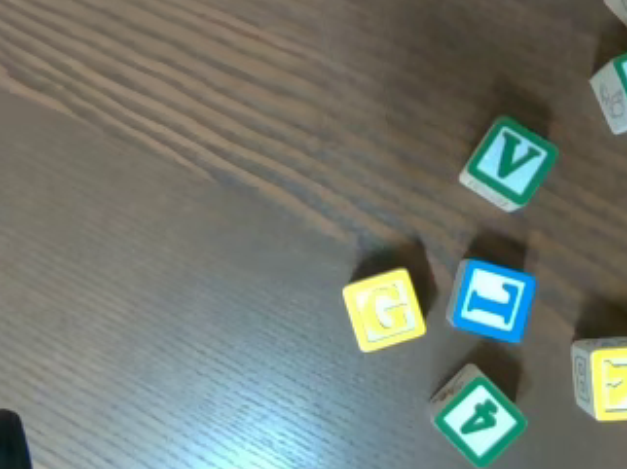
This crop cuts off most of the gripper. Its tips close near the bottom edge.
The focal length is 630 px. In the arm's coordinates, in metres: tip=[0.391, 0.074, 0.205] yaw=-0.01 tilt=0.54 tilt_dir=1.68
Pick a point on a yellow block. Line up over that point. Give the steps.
Yellow block: at (380, 296)
Spot straight below the gripper: (351, 336)
Offset right in the picture ~ 0.013 m
Offset up in the picture ~ 0.017 m
Picture right, in the arm's axes = (cos(yaw), sin(yaw)) = (cos(-0.01), sin(-0.01)) = (1.000, -0.010)
Picture up, in the arm's axes = (-sin(yaw), cos(yaw)) = (0.010, 1.000)
Move = offset right * picture right + offset up * picture up = 0.013 * (1.000, -0.010) + 0.017 * (0.010, 1.000) = (0.013, 0.017) m
Target = tip + move = (0.391, 0.074) + (0.013, 0.017) = (0.404, 0.091) m
Length of the move = sqrt(0.013**2 + 0.017**2) = 0.021 m
Already lined up (within 0.02 m)? 0.021 >= 0.02, so no
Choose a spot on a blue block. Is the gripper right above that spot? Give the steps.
Blue block: at (491, 296)
Spot straight below the gripper: (351, 336)
Offset right in the picture ~ 0.061 m
Offset up in the picture ~ 0.018 m
Picture right, in the arm's axes = (cos(yaw), sin(yaw)) = (cos(-0.01), sin(-0.01)) = (1.000, -0.010)
Picture up, in the arm's axes = (-sin(yaw), cos(yaw)) = (0.010, 1.000)
Move = offset right * picture right + offset up * picture up = 0.061 * (1.000, -0.010) + 0.018 * (0.010, 1.000) = (0.061, 0.017) m
Target = tip + move = (0.391, 0.074) + (0.061, 0.017) = (0.452, 0.091) m
Length of the move = sqrt(0.061**2 + 0.017**2) = 0.063 m
Lined up (within 0.02 m)? 0.063 >= 0.02, so no
